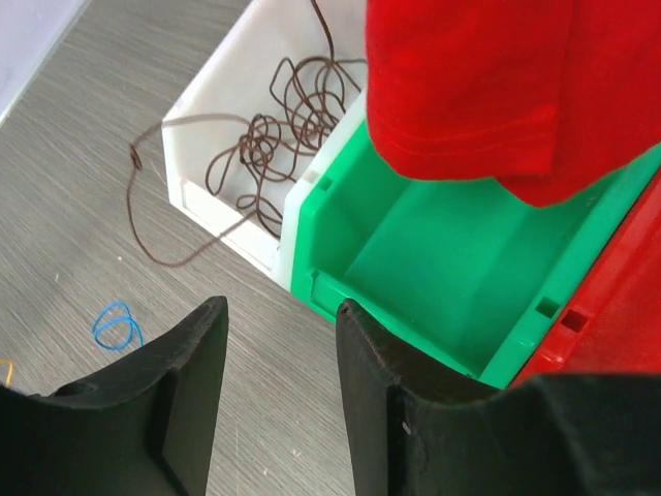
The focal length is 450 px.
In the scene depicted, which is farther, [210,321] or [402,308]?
[402,308]

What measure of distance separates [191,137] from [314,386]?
0.178 meters

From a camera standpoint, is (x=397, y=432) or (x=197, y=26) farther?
(x=197, y=26)

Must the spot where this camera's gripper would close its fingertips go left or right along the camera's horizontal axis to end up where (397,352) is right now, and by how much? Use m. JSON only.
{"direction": "right", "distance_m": 0.031}

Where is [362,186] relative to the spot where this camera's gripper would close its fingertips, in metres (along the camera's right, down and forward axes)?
(0.034, -0.053, 0.097)

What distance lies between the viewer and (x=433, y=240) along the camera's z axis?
0.279 m

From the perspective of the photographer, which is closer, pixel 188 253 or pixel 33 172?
pixel 188 253

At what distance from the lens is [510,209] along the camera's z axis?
0.891 ft

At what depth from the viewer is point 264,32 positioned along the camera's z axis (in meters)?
0.293

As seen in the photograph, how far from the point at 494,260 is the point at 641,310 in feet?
0.236

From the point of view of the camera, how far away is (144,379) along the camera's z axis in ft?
0.248

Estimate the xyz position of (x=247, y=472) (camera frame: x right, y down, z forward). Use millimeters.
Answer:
(-51, 139, 269)

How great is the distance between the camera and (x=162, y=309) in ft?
1.067

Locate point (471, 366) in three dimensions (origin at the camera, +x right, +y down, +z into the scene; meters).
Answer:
(0.076, 0.065, 0.251)

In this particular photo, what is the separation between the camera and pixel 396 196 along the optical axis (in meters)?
0.288

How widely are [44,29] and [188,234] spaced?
0.428 metres

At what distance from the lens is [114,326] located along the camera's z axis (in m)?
0.334

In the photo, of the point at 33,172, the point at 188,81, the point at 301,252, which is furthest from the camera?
the point at 33,172

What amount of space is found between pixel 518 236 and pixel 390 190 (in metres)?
0.077

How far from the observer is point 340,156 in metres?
0.228

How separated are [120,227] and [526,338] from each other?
319 mm

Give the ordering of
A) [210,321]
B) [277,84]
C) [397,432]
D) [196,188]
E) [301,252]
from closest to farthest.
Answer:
[397,432] → [210,321] → [301,252] → [196,188] → [277,84]

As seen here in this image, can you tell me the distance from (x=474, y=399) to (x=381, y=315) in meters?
0.161

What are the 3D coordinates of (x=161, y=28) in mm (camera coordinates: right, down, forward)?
(-168, -218, 430)

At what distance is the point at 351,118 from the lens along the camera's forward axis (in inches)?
9.21

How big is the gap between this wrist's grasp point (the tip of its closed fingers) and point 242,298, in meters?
0.167

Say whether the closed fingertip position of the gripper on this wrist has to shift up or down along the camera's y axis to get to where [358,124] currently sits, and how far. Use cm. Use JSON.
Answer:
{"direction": "up", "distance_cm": 8.3}
